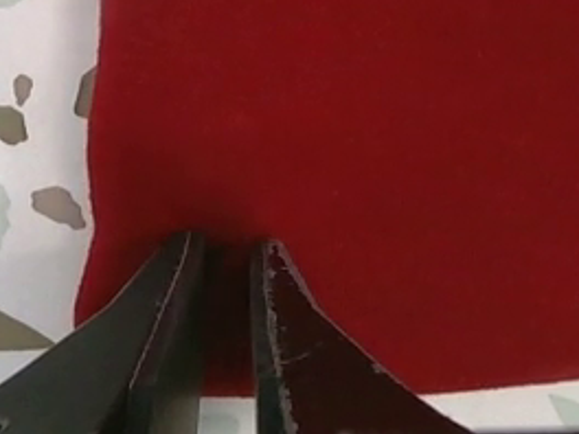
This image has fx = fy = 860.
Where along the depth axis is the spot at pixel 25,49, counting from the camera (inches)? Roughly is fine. 5
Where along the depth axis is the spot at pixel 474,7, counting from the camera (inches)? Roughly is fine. 6
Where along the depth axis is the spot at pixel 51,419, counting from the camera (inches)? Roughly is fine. 3
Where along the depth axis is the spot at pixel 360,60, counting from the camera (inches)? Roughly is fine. 6
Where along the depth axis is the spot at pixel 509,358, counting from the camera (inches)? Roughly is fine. 7
